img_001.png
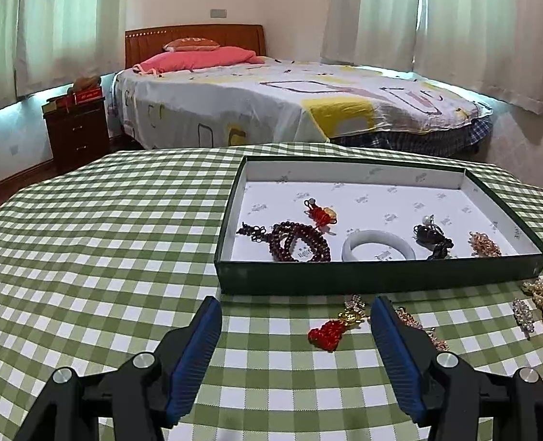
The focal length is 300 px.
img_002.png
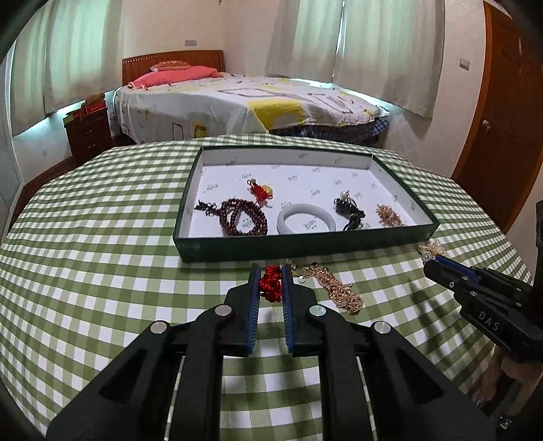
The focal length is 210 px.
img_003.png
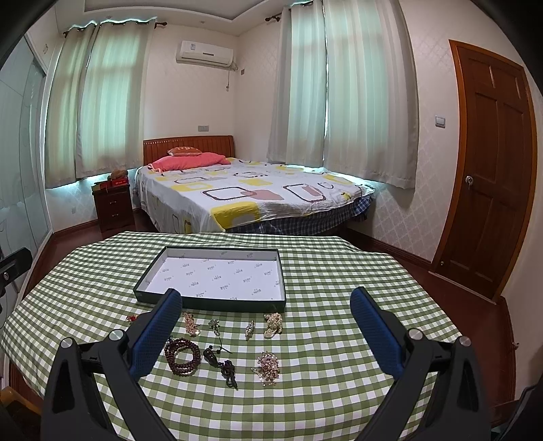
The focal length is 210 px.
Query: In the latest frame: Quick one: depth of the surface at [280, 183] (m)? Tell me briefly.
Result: The depth of the surface at [280, 183] is 1.34 m.
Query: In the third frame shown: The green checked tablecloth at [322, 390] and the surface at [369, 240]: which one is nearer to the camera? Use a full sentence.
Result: Of the surface at [369, 240] and the green checked tablecloth at [322, 390], the one nearer the lens is the green checked tablecloth at [322, 390].
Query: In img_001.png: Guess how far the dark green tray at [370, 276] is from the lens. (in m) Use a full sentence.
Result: The dark green tray at [370, 276] sits 0.21 m from the camera.
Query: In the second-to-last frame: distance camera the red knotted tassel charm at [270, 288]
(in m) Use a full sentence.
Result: The range from the camera to the red knotted tassel charm at [270, 288] is 0.11 m.
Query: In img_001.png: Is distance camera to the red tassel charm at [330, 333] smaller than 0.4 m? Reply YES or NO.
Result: YES
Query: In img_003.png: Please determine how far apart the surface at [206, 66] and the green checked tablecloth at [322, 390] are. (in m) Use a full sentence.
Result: The 3D distance between the surface at [206, 66] and the green checked tablecloth at [322, 390] comes to 3.51 m.
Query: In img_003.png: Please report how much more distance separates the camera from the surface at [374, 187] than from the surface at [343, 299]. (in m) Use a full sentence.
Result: The surface at [374, 187] is farther from the camera than the surface at [343, 299] by 1.17 m.
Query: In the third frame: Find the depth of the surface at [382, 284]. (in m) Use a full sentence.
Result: From where the picture was taken, the surface at [382, 284] is about 0.48 m away.
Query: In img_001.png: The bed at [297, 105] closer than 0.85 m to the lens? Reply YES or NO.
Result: YES
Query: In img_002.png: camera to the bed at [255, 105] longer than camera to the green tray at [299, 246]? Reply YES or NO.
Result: YES
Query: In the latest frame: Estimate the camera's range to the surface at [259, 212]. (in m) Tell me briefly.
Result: The surface at [259, 212] is at a depth of 0.89 m.
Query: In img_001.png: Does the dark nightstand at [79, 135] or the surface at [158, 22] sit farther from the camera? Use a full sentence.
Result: Comparing the dark nightstand at [79, 135] with the surface at [158, 22], the object at greater depth is the surface at [158, 22].
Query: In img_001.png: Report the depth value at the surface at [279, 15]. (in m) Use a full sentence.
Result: Measured from the camera, the surface at [279, 15] is 2.35 m away.
